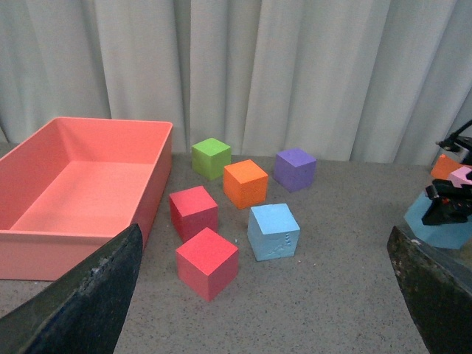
> Find: distance between gripper tips and the marked blue block at [273, 228]. Tell me briefly.
Close to 0.333 metres.
> How far ahead along the tool axis is the red cube at [207, 258] from the TCP? Tell me briefly.
Approx. 0.197 metres.
> need the TCP aimed at the red cube at [207, 258], camera frame up or down? Tell me briefly.
Should be down.
> How far does the red cube at [207, 258] sit to either side of the jaws? Tell me briefly.
For the red cube at [207, 258]: 0.046 metres to the left.
